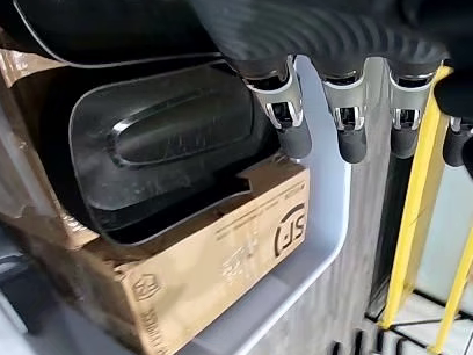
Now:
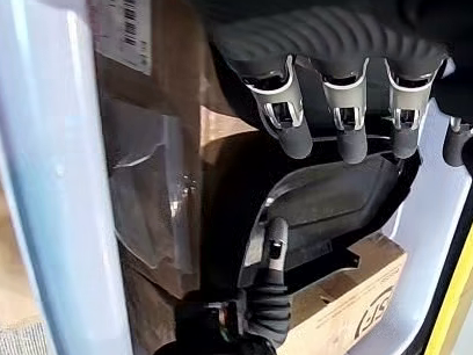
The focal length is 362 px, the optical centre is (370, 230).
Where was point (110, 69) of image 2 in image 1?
out of view
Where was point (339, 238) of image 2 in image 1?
[222, 167]
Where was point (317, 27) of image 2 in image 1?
on the gripper
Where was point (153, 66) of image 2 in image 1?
out of view
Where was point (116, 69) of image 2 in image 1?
out of view
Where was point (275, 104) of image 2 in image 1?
on the gripper
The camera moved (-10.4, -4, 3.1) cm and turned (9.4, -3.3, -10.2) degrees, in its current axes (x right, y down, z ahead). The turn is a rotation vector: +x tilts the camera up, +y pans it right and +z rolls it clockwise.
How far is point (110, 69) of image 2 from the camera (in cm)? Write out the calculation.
Match in image 1: out of view, so can't triangulate
Estimated depth ≈ 27.1 cm
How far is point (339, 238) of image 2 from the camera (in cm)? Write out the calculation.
Match in image 1: (222, 167)
Lens distortion: small
Corrected for the turn = (222, 167) rotated by (-9.4, 3.3, 10.2) degrees = (256, 205)
Disparity in x = 256 − 339 = -83 px
Pixels from centre = 256 − 370 = -114 px
Depth = (focal length × move right − pixels from centre × move ahead) / disparity = (362 × (-10.4) − (-114) × 3.1) / (-83) = (-3764.8 − (-353.4)) / (-83) = -3411.4 / (-83) = 41.1 cm
